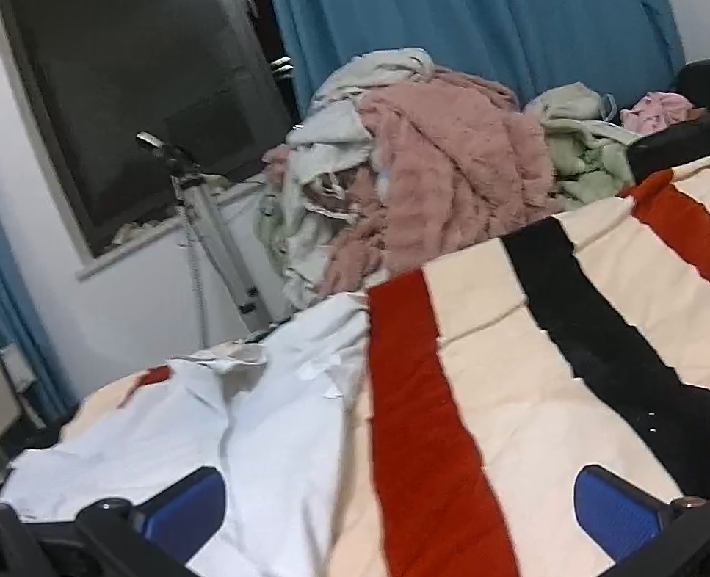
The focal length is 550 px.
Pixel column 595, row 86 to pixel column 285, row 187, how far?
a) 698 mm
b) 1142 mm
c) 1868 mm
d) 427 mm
b) 1142 mm
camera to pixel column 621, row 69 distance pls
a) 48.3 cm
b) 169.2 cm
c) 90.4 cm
b) 169.2 cm
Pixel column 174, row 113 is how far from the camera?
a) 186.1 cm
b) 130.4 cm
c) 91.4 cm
a) 186.1 cm
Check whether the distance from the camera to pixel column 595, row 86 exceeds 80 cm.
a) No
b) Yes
b) Yes
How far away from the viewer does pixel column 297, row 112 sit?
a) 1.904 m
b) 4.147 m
a) 1.904 m
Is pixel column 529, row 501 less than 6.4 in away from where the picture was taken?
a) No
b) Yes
a) No
